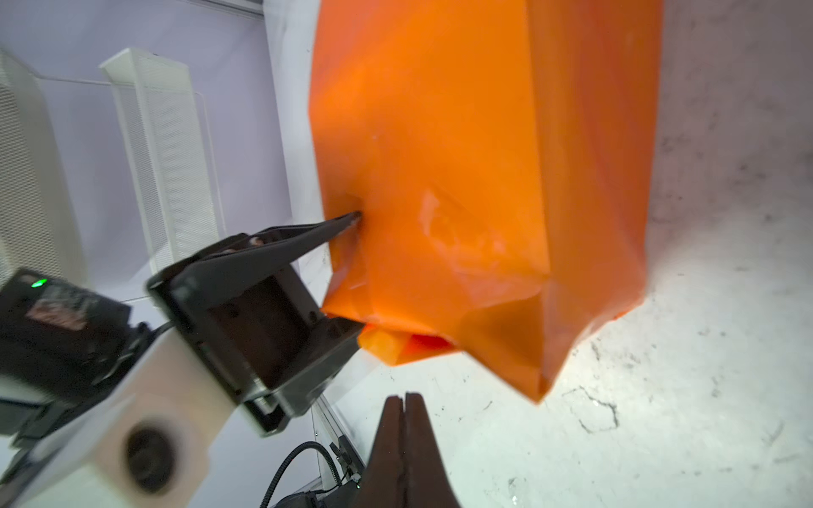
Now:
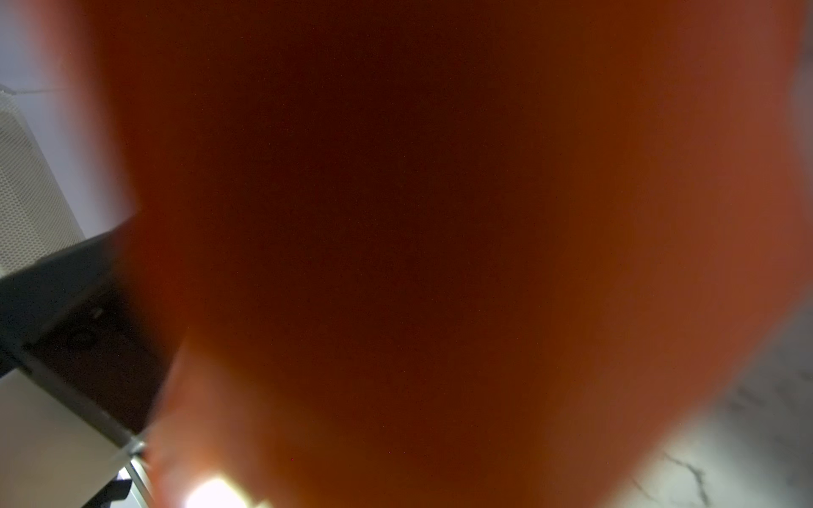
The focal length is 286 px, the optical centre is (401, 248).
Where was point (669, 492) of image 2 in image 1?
[597, 429]
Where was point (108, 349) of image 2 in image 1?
[242, 320]
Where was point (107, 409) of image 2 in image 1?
[243, 363]
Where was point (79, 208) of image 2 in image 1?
[79, 196]
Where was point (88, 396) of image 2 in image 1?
[233, 351]
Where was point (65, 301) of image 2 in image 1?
[246, 282]
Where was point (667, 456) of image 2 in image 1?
[597, 406]
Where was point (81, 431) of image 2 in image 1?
[211, 380]
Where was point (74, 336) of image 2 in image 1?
[225, 308]
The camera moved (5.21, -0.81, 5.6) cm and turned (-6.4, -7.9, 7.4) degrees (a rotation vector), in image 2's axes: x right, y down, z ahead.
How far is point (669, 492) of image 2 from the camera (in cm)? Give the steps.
Match in image 1: (597, 429)
Lens distortion: small, but non-square pixels can throw off triangulation
Depth ≈ 7.8 cm
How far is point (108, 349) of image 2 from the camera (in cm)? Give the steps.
Match in image 1: (242, 320)
Lens distortion: small
Corrected for the turn = (242, 320) rotated by (6.4, 7.9, -7.4) degrees = (301, 299)
Disparity in x = 301 - 108 = 193 px
Pixels from centre = 301 - 401 = -100 px
Depth = (focal length × move right - pixels from centre × move ahead) / disparity = (286 × 5.21 - (-100) × 5.6) / 193 = (1490.06 - (-560)) / 193 = 2050.06 / 193 = 10.6 cm
